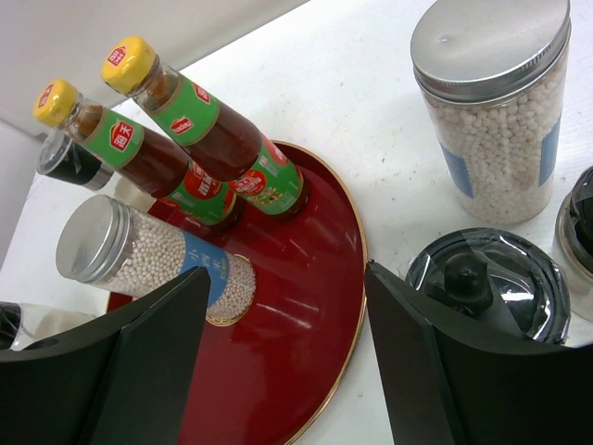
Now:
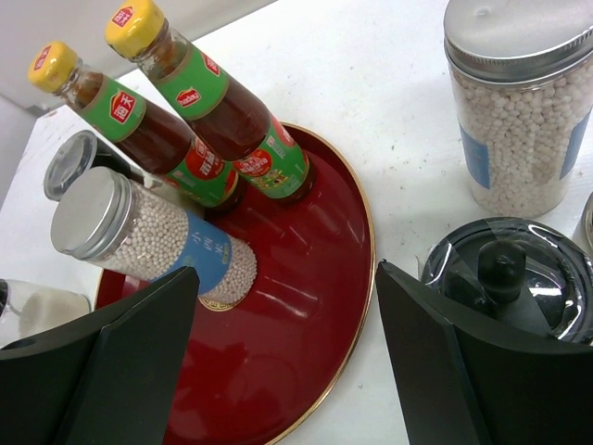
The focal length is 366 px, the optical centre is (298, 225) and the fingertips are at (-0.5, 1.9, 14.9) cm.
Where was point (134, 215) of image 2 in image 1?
[133, 238]
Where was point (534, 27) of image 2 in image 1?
[491, 51]
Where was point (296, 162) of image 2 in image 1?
[289, 179]
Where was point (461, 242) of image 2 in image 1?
[439, 253]
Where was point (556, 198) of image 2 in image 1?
[540, 204]
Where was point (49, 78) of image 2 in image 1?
[52, 114]
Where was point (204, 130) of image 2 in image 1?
[198, 154]
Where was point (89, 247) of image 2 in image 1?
[92, 271]
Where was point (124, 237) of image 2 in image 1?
[125, 259]
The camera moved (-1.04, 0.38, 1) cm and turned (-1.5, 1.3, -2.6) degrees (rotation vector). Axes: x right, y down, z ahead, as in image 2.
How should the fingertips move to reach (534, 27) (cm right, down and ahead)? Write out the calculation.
Same point in image 1: (491, 51)
Lens distortion: small
With the camera's turn undone = (491, 51) rotated by (1.5, -1.3, 2.6) degrees = (491, 50)
Disparity in x = 491 - 534 = -43 px
Pixels from centre = 491 - 298 = 193 px
Depth = (focal length · move right - pixels from centre · move ahead) / disparity = (366 · (-1.04) - 193 · 1) / (-43) = (-380.64 - 193) / (-43) = -573.64 / (-43) = 13.3 cm
Right of the camera ≈ 8.7 cm
Down from the camera ≈ -7.3 cm
From the fingertips = (right, down, depth) - fingertips = (8.7, -7.3, 13.3) - (-0.5, 1.9, 14.9) = (9.2, -9.2, -1.6) cm
Between the fingers? no
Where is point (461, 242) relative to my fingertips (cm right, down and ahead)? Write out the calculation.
Same point in image 1: (439, 253)
Lens distortion: small
With the camera's turn undone = (439, 253) rotated by (1.5, -1.3, 2.6) degrees = (428, 249)
Disparity in x = 428 - 461 = -33 px
Pixels from centre = 428 - 298 = 130 px
Depth = (focal length · move right - pixels from centre · move ahead) / disparity = (366 · (-1.04) - 130 · 1) / (-33) = (-380.64 - 130) / (-33) = -510.64 / (-33) = 15.5 cm
Right of the camera = (x - centre x) · depth / focal length = (461 - 298) · 15.5 / 366 = 6.9 cm
Down from the camera = (y - centre y) · depth / focal length = (242 - 225) · 15.5 / 366 = 0.7 cm
From the fingertips = (right, down, depth) - fingertips = (6.9, 0.7, 15.5) - (-0.5, 1.9, 14.9) = (7.4, -1.2, 0.6) cm
Between the fingers? no
